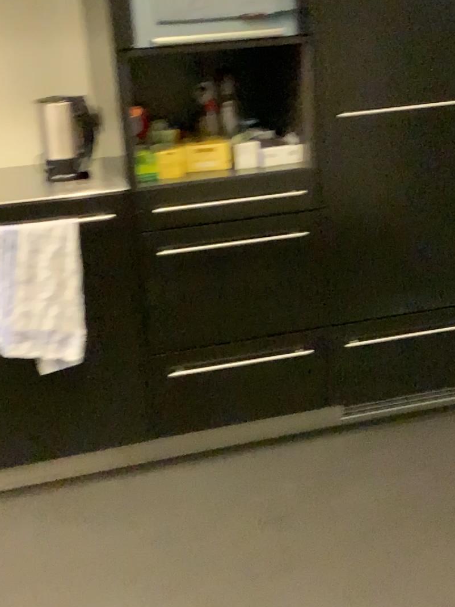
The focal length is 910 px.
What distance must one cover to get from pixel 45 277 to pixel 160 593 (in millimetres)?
897

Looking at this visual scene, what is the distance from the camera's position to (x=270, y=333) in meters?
2.82

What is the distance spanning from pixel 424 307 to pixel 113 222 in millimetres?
1063

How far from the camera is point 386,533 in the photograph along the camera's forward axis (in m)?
2.44

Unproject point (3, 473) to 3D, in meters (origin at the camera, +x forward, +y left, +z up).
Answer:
(2.72, 0.67, -0.51)

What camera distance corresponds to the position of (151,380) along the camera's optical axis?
9.01 ft

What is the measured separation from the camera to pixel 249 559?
237 centimetres

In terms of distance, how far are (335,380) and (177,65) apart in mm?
1208

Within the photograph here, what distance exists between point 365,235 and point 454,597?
112cm

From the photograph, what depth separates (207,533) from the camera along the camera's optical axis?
2496 millimetres

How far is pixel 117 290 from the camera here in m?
2.64

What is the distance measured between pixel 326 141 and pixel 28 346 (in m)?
1.05

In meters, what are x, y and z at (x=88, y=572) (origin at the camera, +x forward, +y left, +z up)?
(2.36, 0.36, -0.69)

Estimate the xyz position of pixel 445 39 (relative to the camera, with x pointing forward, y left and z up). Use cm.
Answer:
(269, -65, 79)

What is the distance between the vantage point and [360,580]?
2.25 m

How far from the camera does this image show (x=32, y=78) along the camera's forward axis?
297cm

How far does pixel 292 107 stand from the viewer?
8.70 feet
